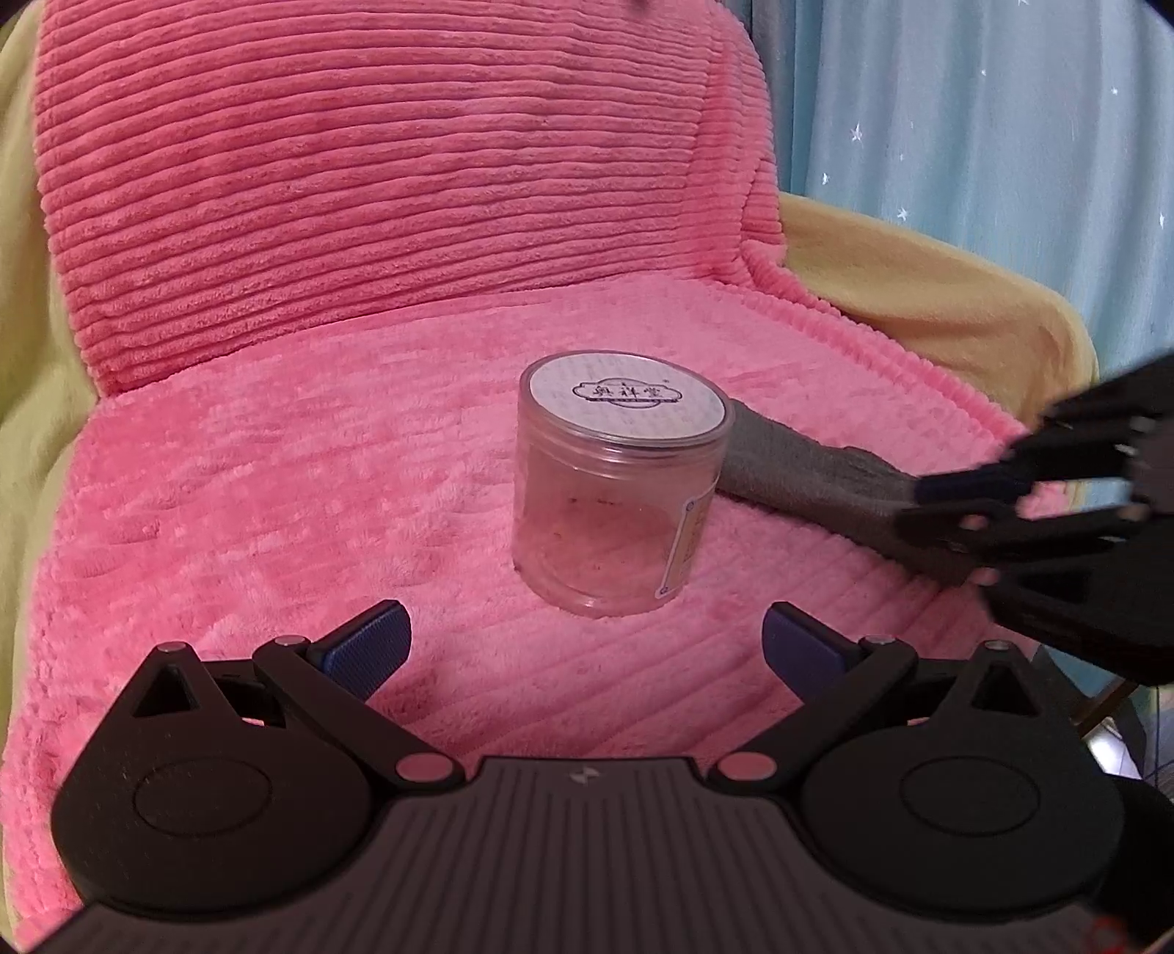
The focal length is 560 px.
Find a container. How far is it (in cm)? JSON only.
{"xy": [621, 439], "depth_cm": 18.1}
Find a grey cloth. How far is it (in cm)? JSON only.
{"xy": [850, 492], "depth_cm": 25.2}
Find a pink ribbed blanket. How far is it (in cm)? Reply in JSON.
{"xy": [254, 177], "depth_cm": 34.0}
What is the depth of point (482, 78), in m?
0.402
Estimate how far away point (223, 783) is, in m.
0.049
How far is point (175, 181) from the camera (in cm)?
30.1
